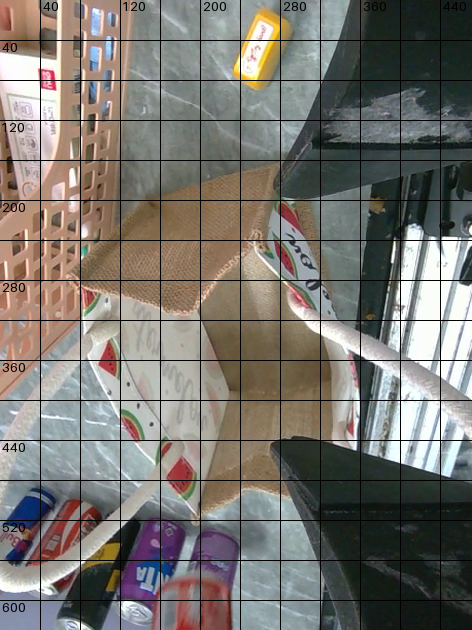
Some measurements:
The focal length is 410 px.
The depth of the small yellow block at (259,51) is 0.235 metres.
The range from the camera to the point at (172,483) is 0.296 metres.
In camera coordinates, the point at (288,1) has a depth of 0.261 metres.
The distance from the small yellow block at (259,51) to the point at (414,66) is 0.201 metres.
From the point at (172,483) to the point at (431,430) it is 0.275 metres.
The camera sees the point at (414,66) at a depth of 0.070 metres.
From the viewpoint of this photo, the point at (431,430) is 0.418 metres away.
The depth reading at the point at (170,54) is 0.290 metres.
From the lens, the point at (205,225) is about 0.294 metres away.
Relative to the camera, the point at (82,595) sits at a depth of 0.496 metres.
